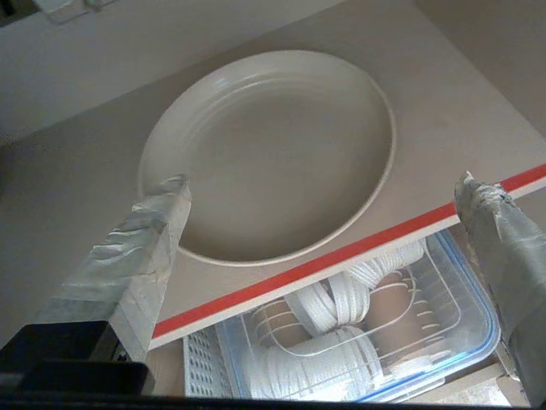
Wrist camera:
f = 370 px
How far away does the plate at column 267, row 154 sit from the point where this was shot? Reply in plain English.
The distance from the camera to the plate at column 267, row 154 comes out to 30.7 centimetres.
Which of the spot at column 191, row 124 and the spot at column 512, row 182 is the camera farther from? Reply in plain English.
Comparing the spot at column 191, row 124 with the spot at column 512, row 182, the object at greater depth is the spot at column 191, row 124.
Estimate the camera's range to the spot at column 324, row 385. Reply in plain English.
Along the camera's viewing axis, the spot at column 324, row 385 is 39.1 centimetres out.
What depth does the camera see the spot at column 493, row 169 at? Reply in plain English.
The estimated depth of the spot at column 493, row 169 from the camera is 24.4 centimetres.
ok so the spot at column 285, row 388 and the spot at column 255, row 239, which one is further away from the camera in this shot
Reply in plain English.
Of the spot at column 285, row 388 and the spot at column 255, row 239, the more distant from the viewpoint is the spot at column 285, row 388.
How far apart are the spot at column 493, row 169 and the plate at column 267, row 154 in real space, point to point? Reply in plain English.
The straight-line distance between the spot at column 493, row 169 and the plate at column 267, row 154 is 17.1 centimetres.
